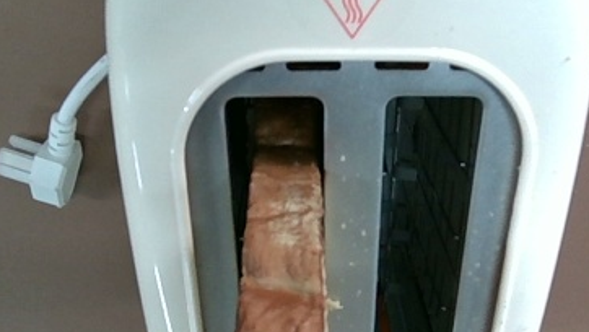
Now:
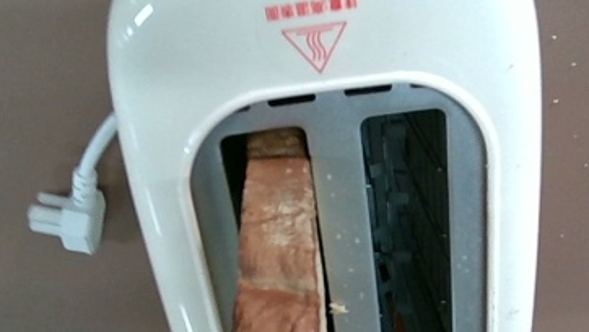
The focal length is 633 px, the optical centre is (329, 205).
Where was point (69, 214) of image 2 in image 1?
[41, 161]
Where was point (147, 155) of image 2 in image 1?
[139, 108]
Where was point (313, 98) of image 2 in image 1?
[338, 67]
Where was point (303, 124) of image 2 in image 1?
[322, 95]
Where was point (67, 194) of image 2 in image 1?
[42, 140]
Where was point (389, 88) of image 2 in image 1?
[426, 66]
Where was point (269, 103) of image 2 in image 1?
[287, 65]
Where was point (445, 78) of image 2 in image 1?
[490, 63]
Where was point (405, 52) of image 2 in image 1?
[451, 28]
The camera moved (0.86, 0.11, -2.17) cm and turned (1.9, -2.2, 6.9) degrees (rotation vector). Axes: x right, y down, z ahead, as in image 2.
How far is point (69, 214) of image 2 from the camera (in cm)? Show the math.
In image 1: (41, 161)
Lens distortion: small
Corrected for the turn = (41, 161) rotated by (-1.9, 2.2, -6.9) degrees = (68, 215)
Disparity in x = 68 − 69 = -1 px, too small to triangulate
Depth by eye ≈ 33.8 cm
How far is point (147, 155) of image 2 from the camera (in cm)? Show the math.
In image 1: (139, 108)
Lens distortion: small
Corrected for the turn = (139, 108) rotated by (-1.9, 2.2, -6.9) degrees = (157, 152)
Disparity in x = 157 − 147 = 10 px
Pixels from centre = 157 − 329 = -172 px
Depth = (focal length × move right − pixels from centre × move ahead) / disparity = (633 × 0.86 − (-172) × (-2.17)) / 10 = (544.38 − 373.24) / 10 = 171.14 / 10 = 17.1 cm
